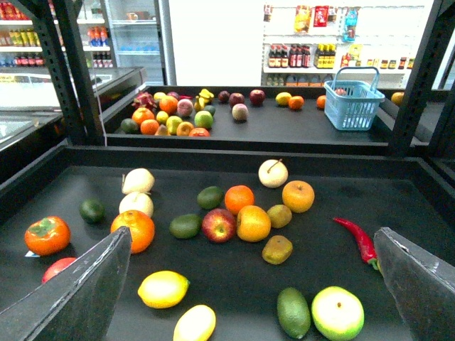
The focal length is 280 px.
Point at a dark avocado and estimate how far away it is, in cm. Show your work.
Location: (185, 225)
Endpoints: (169, 226), (200, 226)
Span in the image = 200 - 169 = 31 px
Real span ~ 7.6 cm
Distance from the camera = focal length * real span / span in the image = 280 * 7.6 / 31 = 68.6 cm
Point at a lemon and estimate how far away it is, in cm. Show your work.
Location: (164, 290)
Endpoints: (143, 280), (182, 299)
Span in the image = sqrt((182 - 143)**2 + (299 - 280)**2) = 43 px
Real span ~ 8.3 cm
Distance from the camera = focal length * real span / span in the image = 280 * 8.3 / 43 = 54.0 cm
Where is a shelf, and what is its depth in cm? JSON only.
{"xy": [320, 267], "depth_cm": 61.6}
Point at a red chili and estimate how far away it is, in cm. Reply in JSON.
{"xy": [359, 239], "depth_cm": 66.2}
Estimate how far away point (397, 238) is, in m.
0.088
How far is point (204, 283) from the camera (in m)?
0.587
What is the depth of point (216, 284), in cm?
58.5
